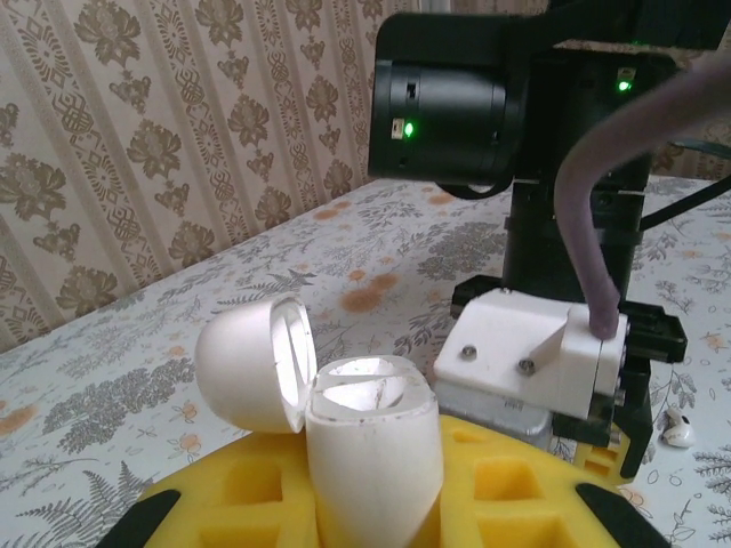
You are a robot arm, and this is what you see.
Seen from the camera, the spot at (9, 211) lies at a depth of 0.474 m.
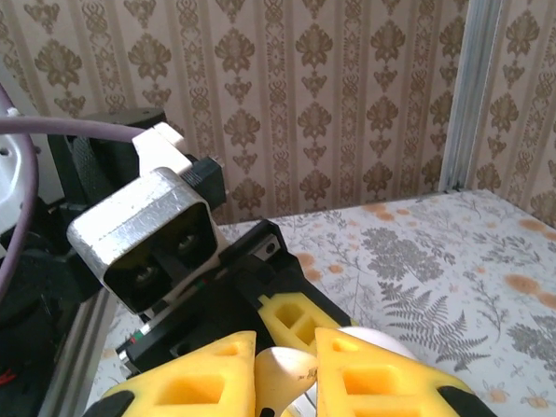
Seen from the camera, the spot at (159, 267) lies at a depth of 0.129 m.
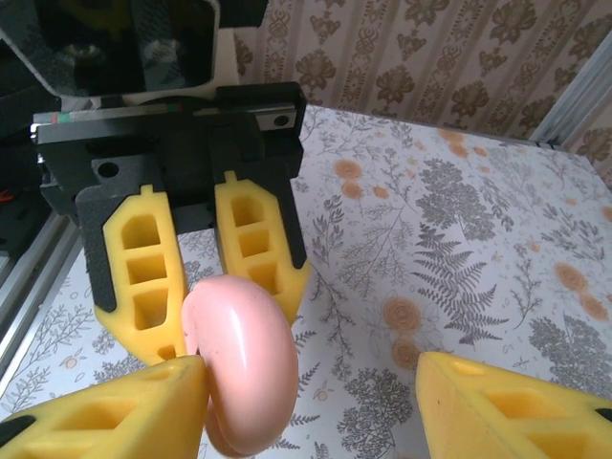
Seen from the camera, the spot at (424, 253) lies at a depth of 0.433 m.
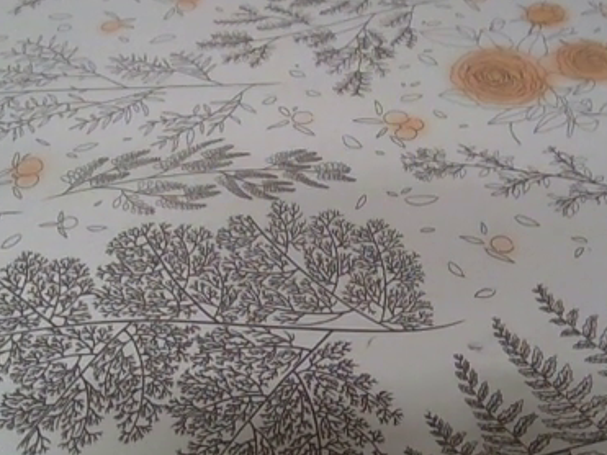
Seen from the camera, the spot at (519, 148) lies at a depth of 0.244 m.
